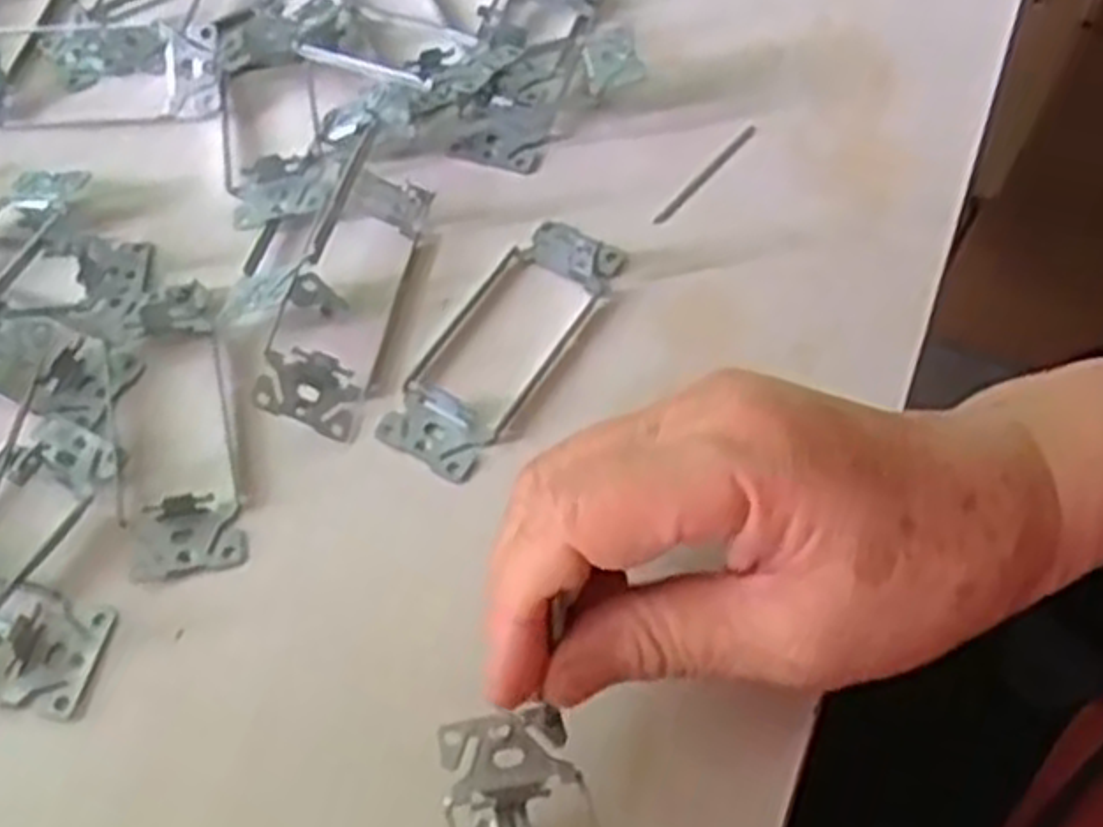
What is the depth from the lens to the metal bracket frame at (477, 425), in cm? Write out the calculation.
Edge pixels: (586, 235), (414, 458)
True size across the view ≈ 9.4 cm
Size in the image = √((586 - 414)² + (458 - 235)²) = 282 px
Focal length ≈ 1220 px
Depth = focal length × true size / size in the image = 1220 × 9.4 / 282 = 40.7 cm
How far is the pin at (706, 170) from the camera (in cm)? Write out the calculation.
Edge pixels: (654, 225), (755, 125)
True size across the view ≈ 5.3 cm
Size in the image = √((755 - 654)² + (225 - 125)²) = 142 px
Depth = focal length × true size / size in the image = 1220 × 5.3 / 142 = 45.5 cm
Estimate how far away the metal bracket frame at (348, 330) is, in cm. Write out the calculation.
Edge pixels: (378, 175), (297, 423)
True size across the view ≈ 8.8 cm
Size in the image = √((378 - 297)² + (423 - 175)²) = 261 px
Depth = focal length × true size / size in the image = 1220 × 8.8 / 261 = 41.1 cm
